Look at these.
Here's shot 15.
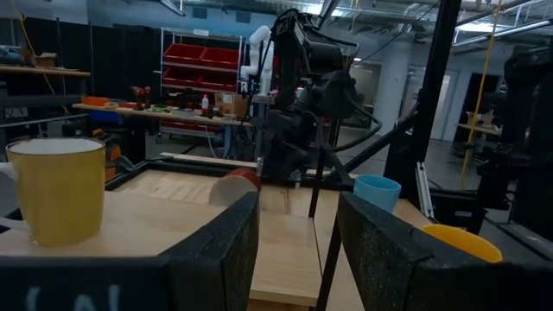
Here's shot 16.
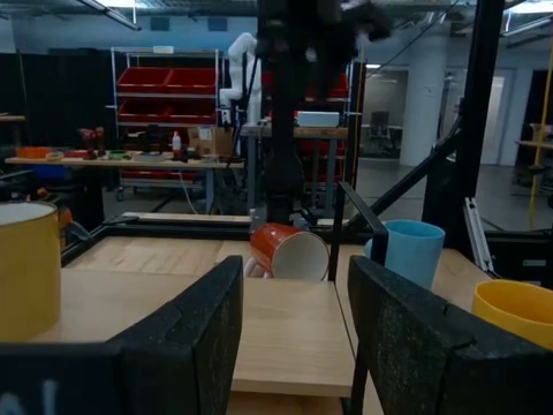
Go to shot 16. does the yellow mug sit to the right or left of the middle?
right
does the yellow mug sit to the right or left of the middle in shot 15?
left
